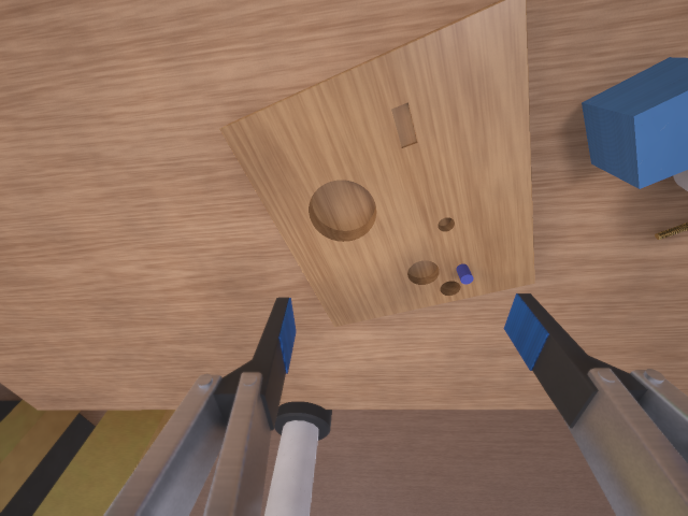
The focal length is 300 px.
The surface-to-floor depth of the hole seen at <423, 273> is 1.0 centimetres.
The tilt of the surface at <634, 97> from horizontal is 90°.
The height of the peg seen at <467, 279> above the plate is 1.5 centimetres.
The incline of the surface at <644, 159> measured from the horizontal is 0°.
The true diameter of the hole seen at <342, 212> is 5.4 centimetres.
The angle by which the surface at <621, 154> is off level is 90°.
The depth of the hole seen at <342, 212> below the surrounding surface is 1.8 centimetres.
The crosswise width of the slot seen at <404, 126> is 1.1 centimetres.
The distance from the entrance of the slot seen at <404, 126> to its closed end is 0.4 centimetres.
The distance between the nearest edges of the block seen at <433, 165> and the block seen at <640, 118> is 4.0 centimetres.
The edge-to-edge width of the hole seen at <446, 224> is 1.3 centimetres.
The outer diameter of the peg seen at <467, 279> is 1.0 centimetres.
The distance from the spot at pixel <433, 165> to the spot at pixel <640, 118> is 10.9 centimetres.
